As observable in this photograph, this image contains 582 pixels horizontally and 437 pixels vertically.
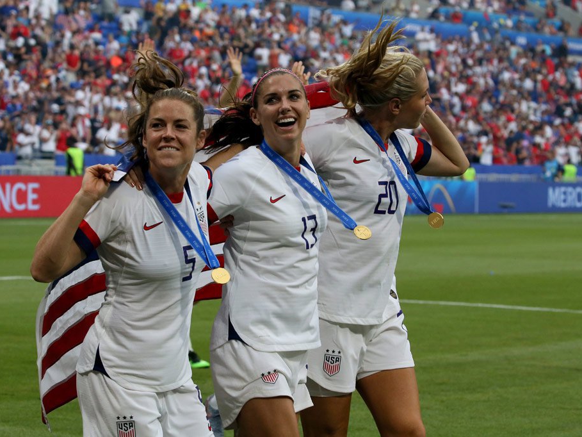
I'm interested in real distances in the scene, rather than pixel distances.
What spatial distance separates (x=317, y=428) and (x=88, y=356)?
212 centimetres

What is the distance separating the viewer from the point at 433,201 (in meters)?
61.7

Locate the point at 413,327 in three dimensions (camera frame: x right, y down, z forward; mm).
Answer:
(1241, 1102, 21200)

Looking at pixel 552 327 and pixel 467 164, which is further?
pixel 552 327

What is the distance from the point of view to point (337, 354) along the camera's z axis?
957 centimetres

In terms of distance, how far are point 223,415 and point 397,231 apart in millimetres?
1575

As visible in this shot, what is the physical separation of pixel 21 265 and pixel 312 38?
1750 inches

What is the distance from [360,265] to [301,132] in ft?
3.43

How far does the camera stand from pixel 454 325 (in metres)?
21.6

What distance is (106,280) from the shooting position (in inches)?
307

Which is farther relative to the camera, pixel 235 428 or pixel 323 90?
pixel 323 90

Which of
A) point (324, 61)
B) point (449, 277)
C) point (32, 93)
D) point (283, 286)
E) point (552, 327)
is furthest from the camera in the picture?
point (324, 61)

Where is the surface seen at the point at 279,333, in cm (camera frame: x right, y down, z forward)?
(-5, 47, 855)

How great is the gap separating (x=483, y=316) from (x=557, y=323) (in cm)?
104

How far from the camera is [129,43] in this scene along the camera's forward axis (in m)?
62.5

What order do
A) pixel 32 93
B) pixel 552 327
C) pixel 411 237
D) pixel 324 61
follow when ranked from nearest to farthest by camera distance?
pixel 552 327
pixel 411 237
pixel 32 93
pixel 324 61

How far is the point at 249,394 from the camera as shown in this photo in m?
8.49

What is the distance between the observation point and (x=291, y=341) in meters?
8.56

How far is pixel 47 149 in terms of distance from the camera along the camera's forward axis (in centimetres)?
5189

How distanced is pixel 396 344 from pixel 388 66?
4.27ft

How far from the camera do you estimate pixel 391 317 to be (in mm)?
9913

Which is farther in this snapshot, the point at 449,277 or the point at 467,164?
the point at 449,277

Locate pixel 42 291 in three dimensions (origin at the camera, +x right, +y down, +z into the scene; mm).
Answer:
(-3021, 884, 25556)
